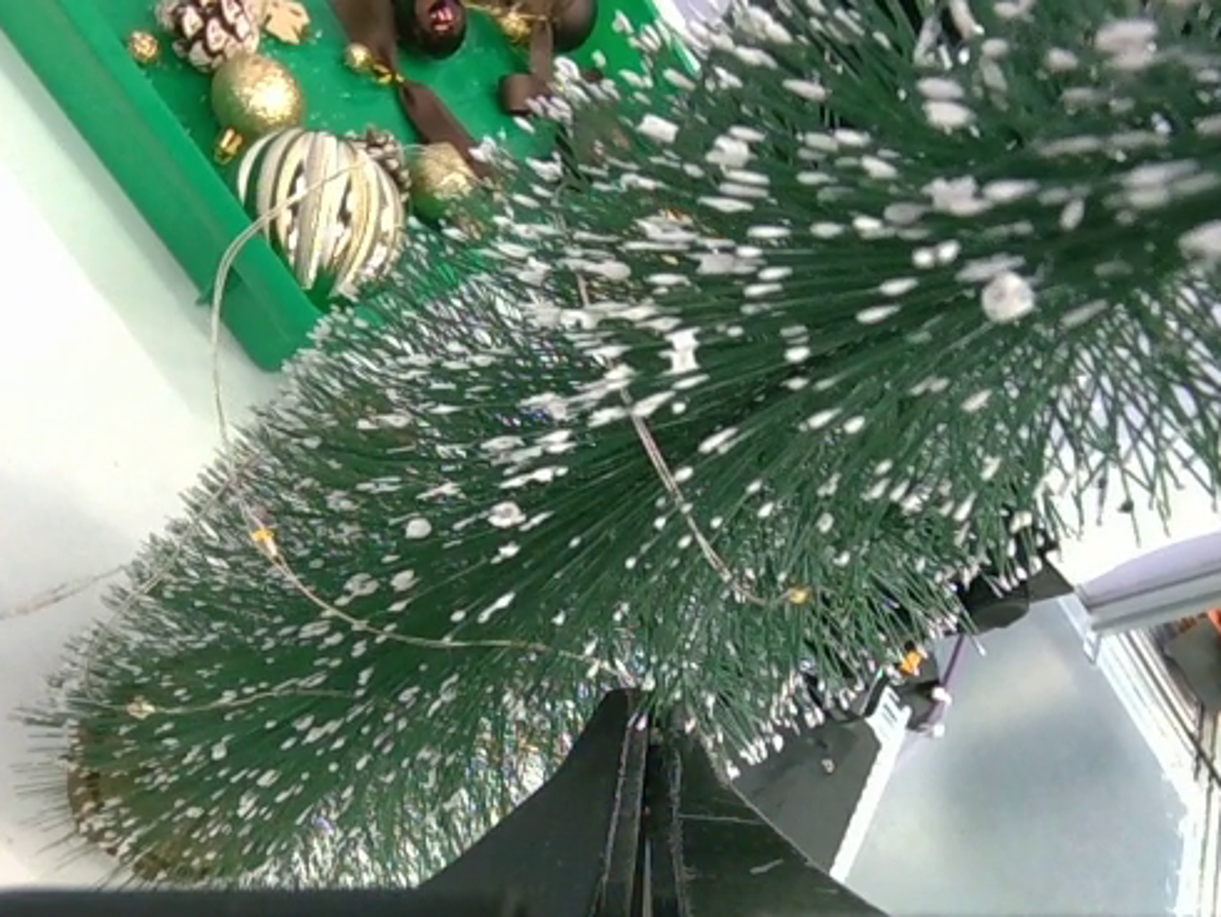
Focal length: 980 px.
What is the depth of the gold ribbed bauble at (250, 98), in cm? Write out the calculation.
True size ≈ 3.9 cm
Opposite edges: (214, 116), (295, 77)
Size in pixels = √((295 − 214)² + (116 − 77)²) = 90 px
Distance = focal length × true size ÷ size in pixels = 980 × 3.9 ÷ 90 = 42.5 cm
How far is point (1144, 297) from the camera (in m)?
0.10
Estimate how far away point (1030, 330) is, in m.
0.10
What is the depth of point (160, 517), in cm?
36.7
